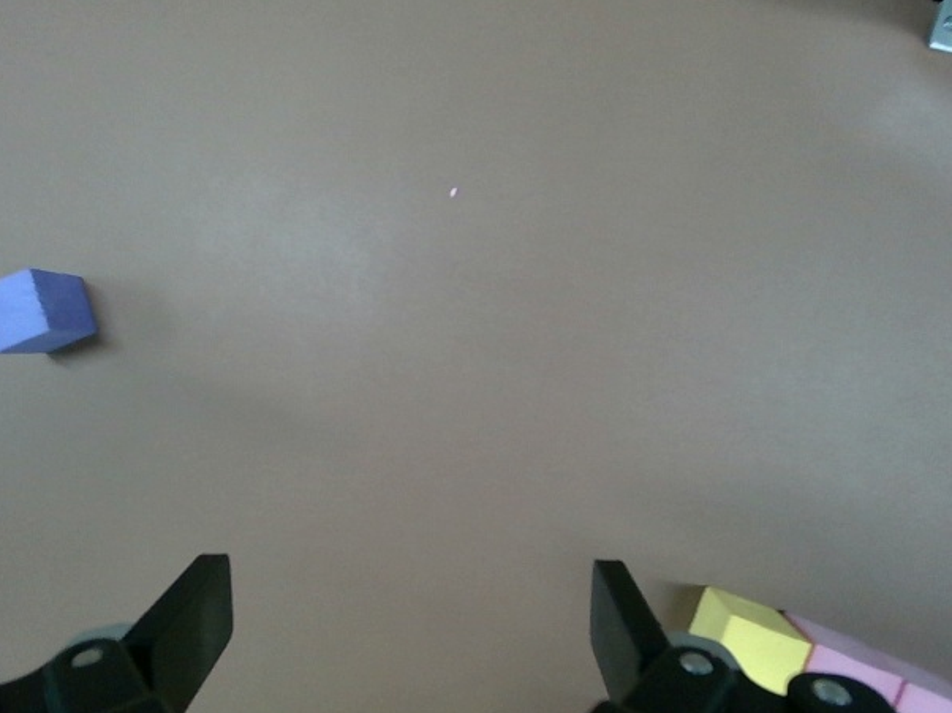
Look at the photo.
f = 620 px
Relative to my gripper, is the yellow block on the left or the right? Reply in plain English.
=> To grasp the yellow block, the jaws have to slide right.
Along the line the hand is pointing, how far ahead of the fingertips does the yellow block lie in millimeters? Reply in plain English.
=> The gripper's remaining advance to be level with the yellow block is 268 mm.
